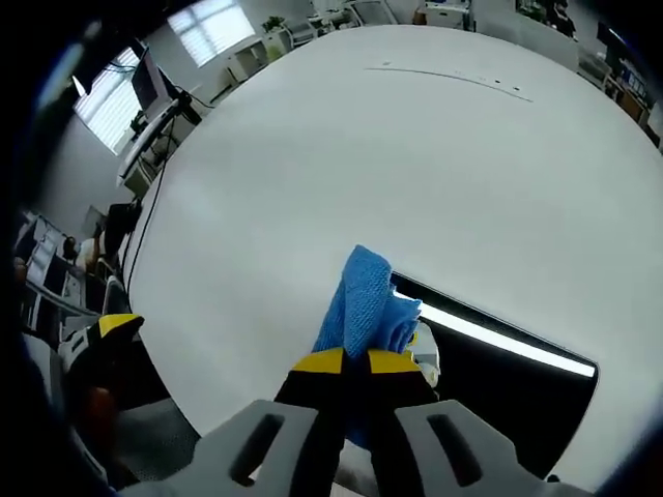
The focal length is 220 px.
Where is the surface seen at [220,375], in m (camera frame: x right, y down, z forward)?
(-0.110, 0.111, 0.150)

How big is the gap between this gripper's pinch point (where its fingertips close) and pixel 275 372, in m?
0.073

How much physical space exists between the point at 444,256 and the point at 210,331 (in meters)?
0.212

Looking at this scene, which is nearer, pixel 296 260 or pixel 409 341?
pixel 409 341

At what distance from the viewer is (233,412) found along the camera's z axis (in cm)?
13.2

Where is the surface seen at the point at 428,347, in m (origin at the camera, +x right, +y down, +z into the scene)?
(0.050, 0.056, 0.112)

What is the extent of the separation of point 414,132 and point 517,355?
229 millimetres

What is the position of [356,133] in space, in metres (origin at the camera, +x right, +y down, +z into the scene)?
(0.016, -0.136, 0.223)

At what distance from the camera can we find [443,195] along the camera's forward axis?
0.164m

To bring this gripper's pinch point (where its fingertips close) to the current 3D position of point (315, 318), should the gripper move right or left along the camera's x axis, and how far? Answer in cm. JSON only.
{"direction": "left", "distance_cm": 3.1}

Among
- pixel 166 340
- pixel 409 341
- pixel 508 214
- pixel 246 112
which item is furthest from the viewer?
pixel 246 112

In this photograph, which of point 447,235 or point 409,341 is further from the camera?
point 447,235

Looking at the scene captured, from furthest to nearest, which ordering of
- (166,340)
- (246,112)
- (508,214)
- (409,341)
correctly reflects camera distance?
(246,112)
(166,340)
(508,214)
(409,341)

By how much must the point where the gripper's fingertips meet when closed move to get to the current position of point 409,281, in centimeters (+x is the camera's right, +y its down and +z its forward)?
(3.3, -3.6, 1.3)

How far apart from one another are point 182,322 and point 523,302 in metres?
0.316

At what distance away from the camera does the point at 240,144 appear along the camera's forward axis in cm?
28.7

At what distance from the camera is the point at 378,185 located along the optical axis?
0.184 meters

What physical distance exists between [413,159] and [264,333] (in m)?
0.202

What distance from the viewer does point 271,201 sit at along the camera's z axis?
210mm

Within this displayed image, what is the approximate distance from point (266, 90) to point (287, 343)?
51.9cm

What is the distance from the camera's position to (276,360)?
14.5 centimetres

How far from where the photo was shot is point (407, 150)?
0.194 m

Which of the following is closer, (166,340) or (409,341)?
(409,341)

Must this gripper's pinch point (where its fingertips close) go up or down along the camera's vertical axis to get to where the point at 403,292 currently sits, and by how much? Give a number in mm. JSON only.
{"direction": "up", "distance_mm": 29}

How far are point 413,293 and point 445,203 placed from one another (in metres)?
0.081

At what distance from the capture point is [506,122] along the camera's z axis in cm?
18.3

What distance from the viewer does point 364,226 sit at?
0.171 metres
